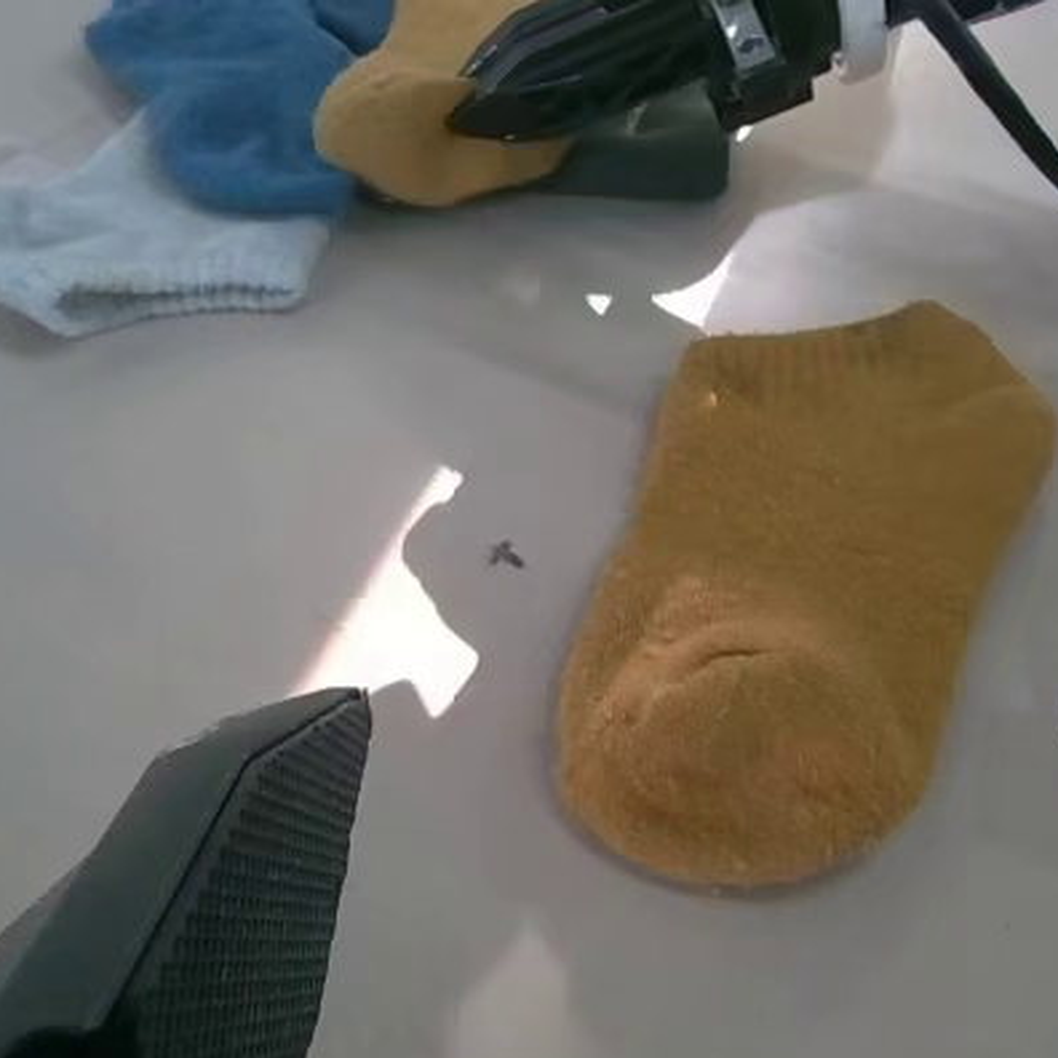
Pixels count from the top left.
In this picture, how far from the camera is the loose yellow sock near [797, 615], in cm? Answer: The camera is 21.1 centimetres from the loose yellow sock near [797, 615].
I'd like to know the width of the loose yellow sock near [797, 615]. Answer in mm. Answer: Approximately 77 millimetres.
